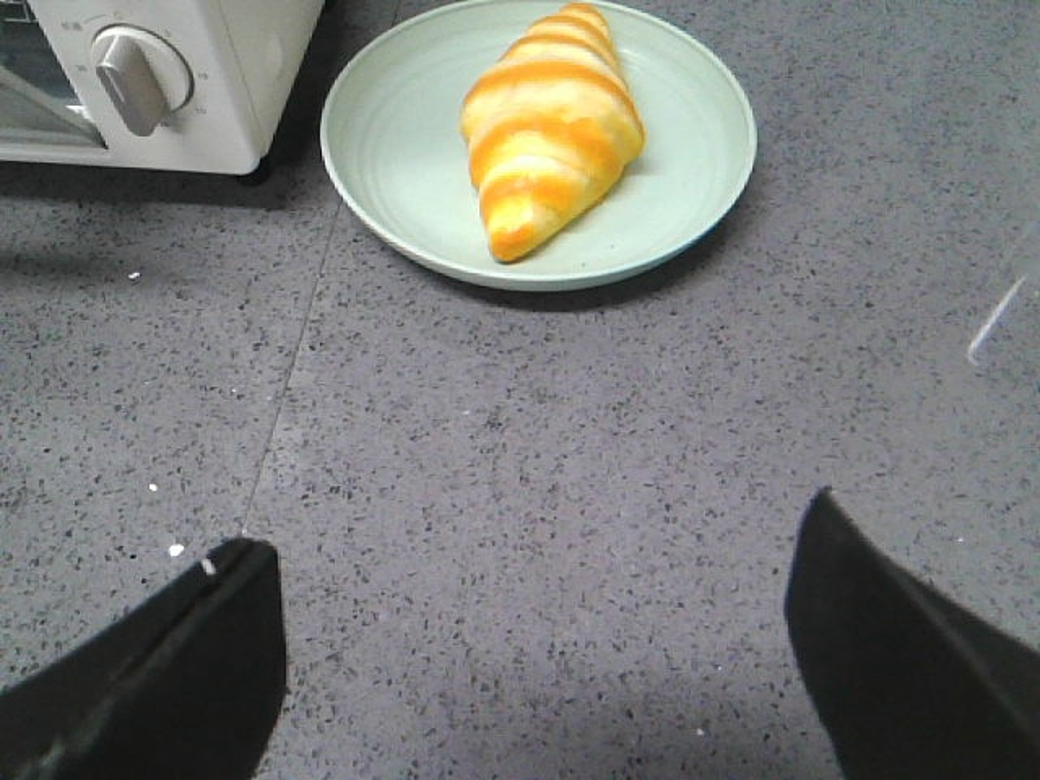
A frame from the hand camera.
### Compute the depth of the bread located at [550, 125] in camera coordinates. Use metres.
0.339

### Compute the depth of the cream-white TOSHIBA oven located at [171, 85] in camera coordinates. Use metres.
0.304

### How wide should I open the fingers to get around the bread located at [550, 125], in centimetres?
7.5

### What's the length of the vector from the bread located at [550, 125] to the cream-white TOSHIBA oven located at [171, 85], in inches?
5.8

